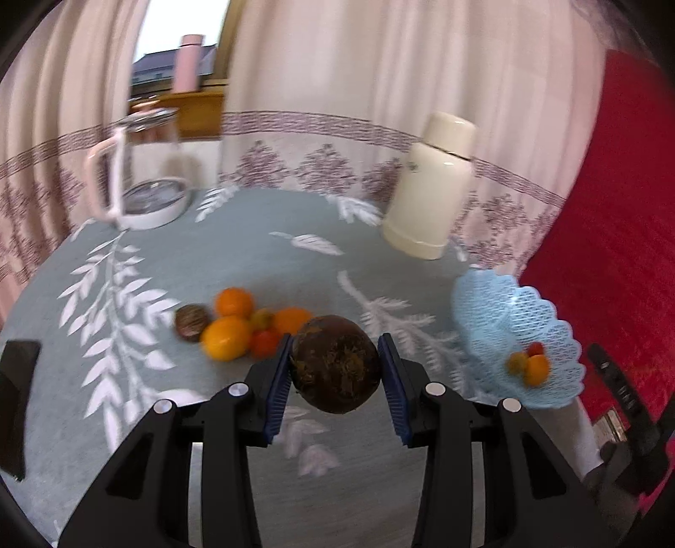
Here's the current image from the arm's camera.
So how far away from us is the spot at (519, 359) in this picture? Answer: 24.6cm
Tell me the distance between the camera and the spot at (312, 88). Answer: 45.0cm
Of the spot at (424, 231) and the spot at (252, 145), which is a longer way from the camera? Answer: the spot at (252, 145)
